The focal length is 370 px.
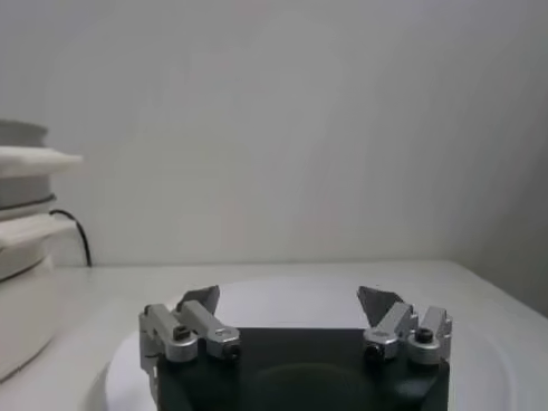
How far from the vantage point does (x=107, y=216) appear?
2.054 feet

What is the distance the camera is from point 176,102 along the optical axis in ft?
1.954

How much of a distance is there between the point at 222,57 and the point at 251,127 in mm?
119

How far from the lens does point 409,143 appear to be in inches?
23.70

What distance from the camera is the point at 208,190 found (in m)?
0.617

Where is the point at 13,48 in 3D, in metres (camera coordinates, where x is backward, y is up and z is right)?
(-0.588, 0.254, -0.422)

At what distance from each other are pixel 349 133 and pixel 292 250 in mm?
219

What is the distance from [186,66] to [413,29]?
0.362 meters

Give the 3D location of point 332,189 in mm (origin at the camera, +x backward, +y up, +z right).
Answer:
(-616, 27, 97)

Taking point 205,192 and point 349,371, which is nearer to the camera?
point 349,371

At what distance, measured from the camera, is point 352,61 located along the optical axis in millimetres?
579

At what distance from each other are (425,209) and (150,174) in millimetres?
470

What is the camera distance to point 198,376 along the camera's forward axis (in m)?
0.132

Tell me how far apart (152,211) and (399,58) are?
1.561ft

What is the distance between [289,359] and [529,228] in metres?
0.650

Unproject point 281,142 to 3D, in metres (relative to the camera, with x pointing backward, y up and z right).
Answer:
(-0.604, 0.104, 0.013)

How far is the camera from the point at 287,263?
63.7 cm

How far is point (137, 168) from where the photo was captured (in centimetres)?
61.2

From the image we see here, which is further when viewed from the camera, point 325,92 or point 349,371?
point 325,92

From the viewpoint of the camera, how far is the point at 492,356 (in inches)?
11.07
